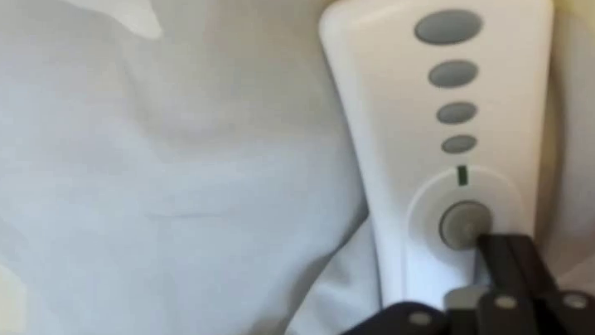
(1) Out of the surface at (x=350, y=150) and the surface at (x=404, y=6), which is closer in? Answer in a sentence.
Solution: Weighing the surface at (x=350, y=150) against the surface at (x=404, y=6) for camera distance, the nearer is the surface at (x=404, y=6).
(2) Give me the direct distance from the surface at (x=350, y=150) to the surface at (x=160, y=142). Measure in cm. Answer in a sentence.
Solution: A straight line from the surface at (x=350, y=150) to the surface at (x=160, y=142) would be 5.4 cm long.
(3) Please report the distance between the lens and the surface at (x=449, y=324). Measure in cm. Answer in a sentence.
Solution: The surface at (x=449, y=324) appears at a camera distance of 11.9 cm.
